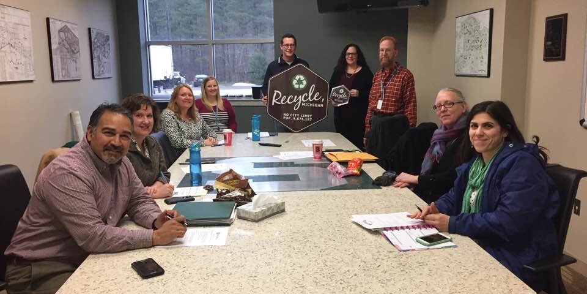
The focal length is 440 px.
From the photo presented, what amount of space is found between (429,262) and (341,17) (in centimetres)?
473

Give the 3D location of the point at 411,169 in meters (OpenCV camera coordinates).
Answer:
(0.76, 0.15, 2.88)

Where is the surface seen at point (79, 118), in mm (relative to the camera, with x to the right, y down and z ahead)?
(-2193, -292, 4562)

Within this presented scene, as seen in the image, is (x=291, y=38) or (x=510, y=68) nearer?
(x=510, y=68)

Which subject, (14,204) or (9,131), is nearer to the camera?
(14,204)

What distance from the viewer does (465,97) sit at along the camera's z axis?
4.25 m

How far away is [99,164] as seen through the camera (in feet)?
5.33

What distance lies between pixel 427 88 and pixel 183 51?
130 inches

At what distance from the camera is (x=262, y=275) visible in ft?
4.17

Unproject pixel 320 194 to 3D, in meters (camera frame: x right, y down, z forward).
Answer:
(0.13, 0.23, 2.12)

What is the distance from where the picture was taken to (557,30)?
301cm

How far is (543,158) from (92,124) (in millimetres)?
1747

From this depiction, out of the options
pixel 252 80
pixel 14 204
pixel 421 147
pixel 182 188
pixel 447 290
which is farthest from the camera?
pixel 252 80

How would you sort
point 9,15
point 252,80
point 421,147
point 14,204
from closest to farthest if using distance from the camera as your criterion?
point 14,204 < point 421,147 < point 9,15 < point 252,80

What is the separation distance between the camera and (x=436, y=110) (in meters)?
2.53

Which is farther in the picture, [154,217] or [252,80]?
[252,80]

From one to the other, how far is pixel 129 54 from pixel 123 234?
5.00m

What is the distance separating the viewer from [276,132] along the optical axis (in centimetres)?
425

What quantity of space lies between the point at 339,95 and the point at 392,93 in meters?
0.50

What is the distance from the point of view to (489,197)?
1.74 m

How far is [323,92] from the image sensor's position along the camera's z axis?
3969mm

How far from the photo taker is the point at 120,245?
4.77ft

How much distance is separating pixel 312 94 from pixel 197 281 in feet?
9.45
